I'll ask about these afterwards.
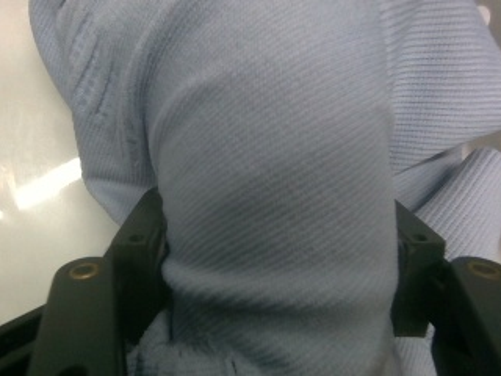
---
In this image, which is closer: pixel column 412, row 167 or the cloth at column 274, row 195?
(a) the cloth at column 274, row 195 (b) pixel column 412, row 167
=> (a) the cloth at column 274, row 195
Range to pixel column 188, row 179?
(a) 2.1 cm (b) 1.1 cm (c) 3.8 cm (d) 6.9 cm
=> (d) 6.9 cm
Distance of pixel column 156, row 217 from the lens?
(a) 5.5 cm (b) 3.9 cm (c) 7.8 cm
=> (c) 7.8 cm
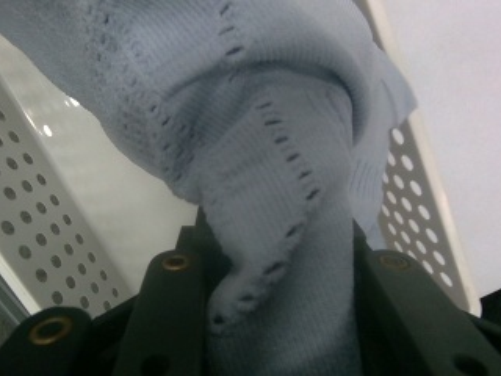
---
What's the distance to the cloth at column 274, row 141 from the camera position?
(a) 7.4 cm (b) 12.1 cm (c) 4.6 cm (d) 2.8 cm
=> (a) 7.4 cm
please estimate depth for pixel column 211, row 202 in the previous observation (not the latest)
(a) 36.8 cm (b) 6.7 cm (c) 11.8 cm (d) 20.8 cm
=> (b) 6.7 cm
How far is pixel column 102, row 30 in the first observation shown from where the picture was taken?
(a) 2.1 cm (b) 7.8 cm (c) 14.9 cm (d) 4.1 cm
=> (b) 7.8 cm
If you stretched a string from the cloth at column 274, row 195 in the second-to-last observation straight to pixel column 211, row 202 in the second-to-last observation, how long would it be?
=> 1.3 cm
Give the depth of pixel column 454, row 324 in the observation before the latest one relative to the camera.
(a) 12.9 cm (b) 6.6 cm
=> (b) 6.6 cm
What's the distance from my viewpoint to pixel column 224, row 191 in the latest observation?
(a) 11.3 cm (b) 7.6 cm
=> (b) 7.6 cm
